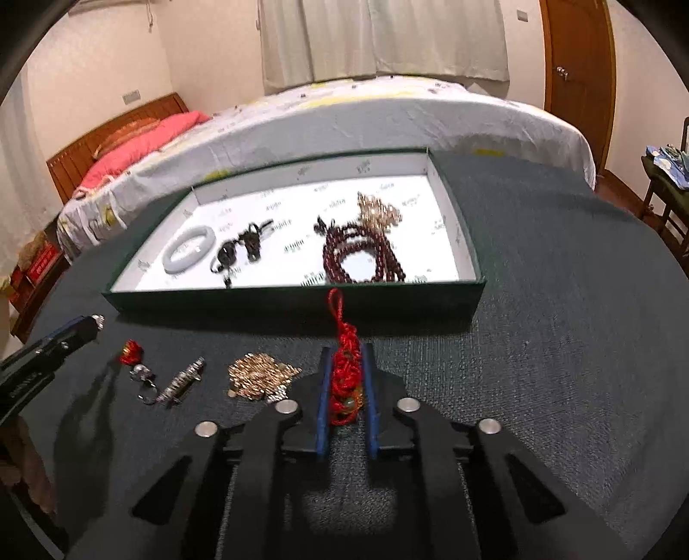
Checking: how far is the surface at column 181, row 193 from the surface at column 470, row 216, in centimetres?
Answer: 57.4 centimetres
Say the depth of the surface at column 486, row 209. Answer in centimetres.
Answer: 21.8 centimetres
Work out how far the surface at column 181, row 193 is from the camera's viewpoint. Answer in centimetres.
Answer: 47.9 centimetres
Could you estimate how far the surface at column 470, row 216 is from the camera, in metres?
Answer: 0.213 metres
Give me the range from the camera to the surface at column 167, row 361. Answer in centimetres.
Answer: 15.9 centimetres
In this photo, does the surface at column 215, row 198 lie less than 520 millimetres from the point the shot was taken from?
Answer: yep
